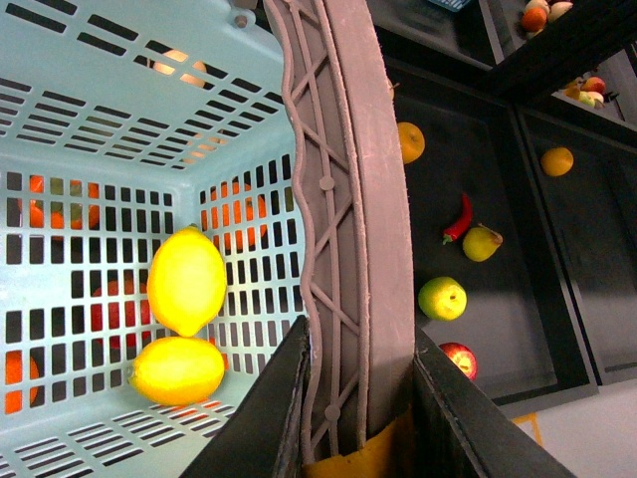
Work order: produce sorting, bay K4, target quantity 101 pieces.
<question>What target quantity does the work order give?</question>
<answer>101 pieces</answer>
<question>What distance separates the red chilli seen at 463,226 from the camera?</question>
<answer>84.3 centimetres.</answer>
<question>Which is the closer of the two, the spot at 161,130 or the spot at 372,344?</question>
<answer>The spot at 372,344.</answer>
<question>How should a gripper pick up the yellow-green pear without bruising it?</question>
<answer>Close slowly around its widest part with light, even pressure, and avoid pulling on the stem.</answer>
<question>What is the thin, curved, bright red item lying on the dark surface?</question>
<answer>A red chilli pepper</answer>
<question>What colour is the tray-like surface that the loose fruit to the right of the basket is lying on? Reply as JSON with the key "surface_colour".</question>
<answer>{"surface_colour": "black"}</answer>
